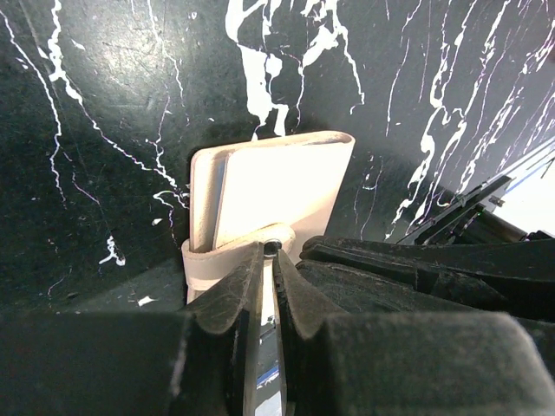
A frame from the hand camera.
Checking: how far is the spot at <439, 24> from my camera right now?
17.4 centimetres
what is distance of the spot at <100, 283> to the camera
13.1 centimetres
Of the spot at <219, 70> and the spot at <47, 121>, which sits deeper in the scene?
the spot at <219, 70>
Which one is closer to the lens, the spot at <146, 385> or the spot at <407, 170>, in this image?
the spot at <146, 385>
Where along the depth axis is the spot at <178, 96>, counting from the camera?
10.9 centimetres
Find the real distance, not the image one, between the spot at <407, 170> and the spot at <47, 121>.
22.1 centimetres
